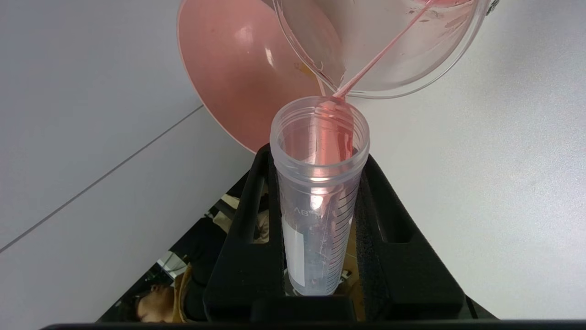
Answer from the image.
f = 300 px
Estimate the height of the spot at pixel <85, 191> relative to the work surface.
~20.2 centimetres
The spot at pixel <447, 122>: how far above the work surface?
~0.0 centimetres
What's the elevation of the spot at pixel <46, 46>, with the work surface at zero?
~15.4 centimetres
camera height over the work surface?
~21.0 centimetres
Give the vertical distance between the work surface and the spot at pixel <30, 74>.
~17.4 centimetres
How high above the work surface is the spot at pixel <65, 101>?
~16.5 centimetres
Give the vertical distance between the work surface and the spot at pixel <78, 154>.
~18.3 centimetres
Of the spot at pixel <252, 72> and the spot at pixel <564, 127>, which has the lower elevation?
The spot at pixel <564, 127>
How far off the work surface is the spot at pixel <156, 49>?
~6.2 centimetres
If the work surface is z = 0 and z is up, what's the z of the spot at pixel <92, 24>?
~11.5 centimetres
